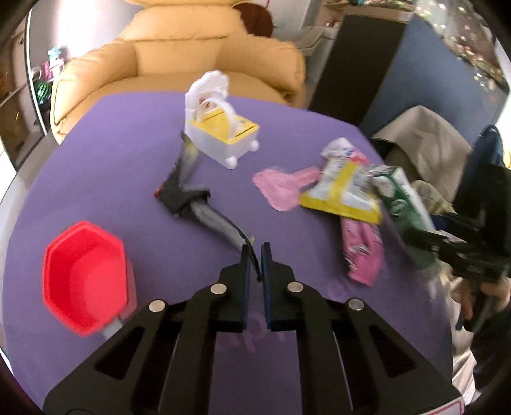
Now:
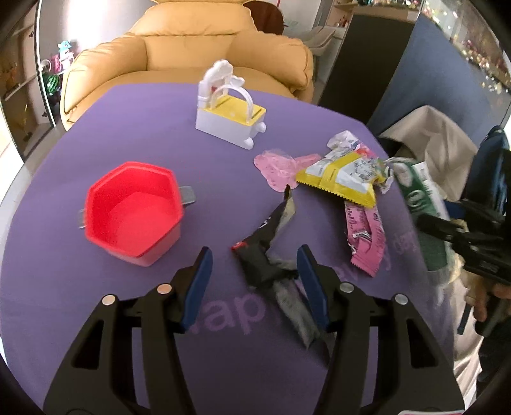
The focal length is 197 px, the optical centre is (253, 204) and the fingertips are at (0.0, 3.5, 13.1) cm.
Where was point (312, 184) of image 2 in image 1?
[317, 208]
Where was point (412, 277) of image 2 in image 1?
[410, 284]
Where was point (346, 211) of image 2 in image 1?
[342, 226]
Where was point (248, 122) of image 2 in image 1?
[230, 140]
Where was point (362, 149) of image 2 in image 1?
[357, 156]
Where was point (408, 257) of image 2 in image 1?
[406, 264]
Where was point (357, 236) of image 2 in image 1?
[354, 249]
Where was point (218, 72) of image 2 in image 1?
[205, 84]
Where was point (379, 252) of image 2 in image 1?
[377, 264]
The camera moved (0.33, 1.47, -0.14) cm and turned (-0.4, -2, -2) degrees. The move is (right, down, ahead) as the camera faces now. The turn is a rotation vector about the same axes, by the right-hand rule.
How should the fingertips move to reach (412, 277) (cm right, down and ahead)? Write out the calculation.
Match in image 1: (410, 284)
Lens distortion: too large to triangulate
Depth ≈ 15.6 cm
Right of the camera ≈ 18.1 cm
Down from the camera ≈ 8.4 cm
Offset = (right, down, depth) - fingertips = (18.1, 8.4, 15.6) - (0.0, 3.5, 13.1) = (18.1, 4.9, 2.5) cm
Would closing now pinch that exact spot? no
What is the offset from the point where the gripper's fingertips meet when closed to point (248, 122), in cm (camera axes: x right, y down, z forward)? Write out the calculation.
Match in image 1: (230, 140)
Lens distortion: too large to triangulate
Depth ≈ 18.6 cm
Right of the camera ≈ -0.5 cm
Down from the camera ≈ -8.3 cm
Offset = (right, down, depth) - fingertips = (-0.5, -8.3, 18.6) - (0.0, 3.5, 13.1) = (-0.5, -11.8, 5.5) cm
Would closing now pinch that exact spot? no
